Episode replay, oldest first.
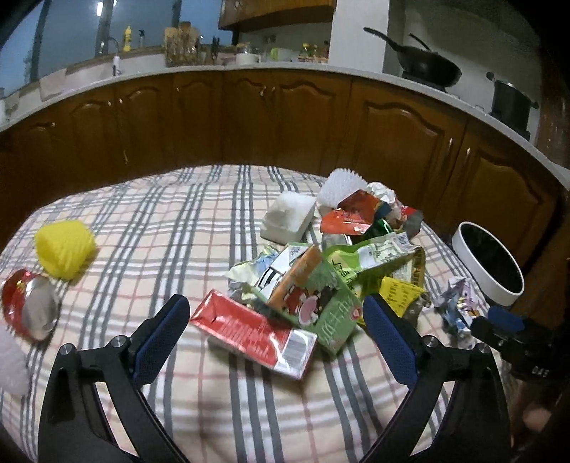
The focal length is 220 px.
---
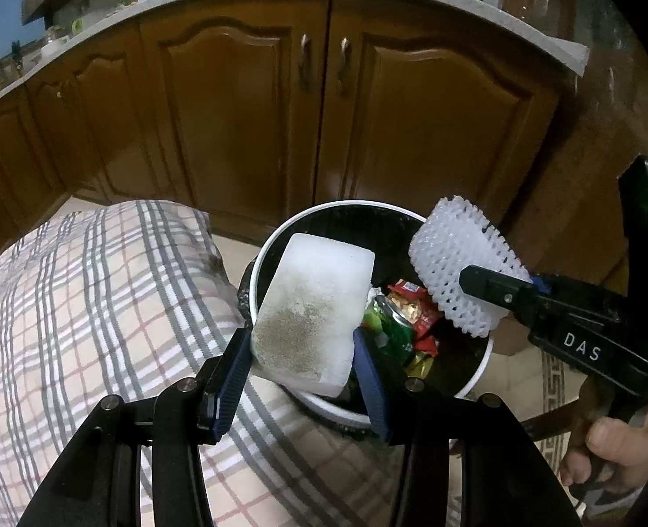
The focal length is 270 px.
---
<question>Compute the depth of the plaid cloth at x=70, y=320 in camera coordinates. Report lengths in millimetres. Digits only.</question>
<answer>165</answer>
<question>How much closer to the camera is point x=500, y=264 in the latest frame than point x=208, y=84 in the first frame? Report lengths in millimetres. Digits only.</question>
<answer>969</answer>
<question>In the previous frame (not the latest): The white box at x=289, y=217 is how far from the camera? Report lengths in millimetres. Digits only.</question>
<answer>267</answer>
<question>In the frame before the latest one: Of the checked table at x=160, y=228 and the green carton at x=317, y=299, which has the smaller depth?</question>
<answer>green carton</answer>
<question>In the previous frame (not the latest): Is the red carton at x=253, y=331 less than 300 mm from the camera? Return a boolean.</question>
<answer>True</answer>
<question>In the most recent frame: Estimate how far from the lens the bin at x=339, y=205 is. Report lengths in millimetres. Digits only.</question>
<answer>253</answer>
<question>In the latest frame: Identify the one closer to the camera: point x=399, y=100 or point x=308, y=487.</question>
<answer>point x=308, y=487</answer>
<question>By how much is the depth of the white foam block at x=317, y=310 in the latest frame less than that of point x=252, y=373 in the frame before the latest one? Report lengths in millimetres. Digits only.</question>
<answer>27</answer>
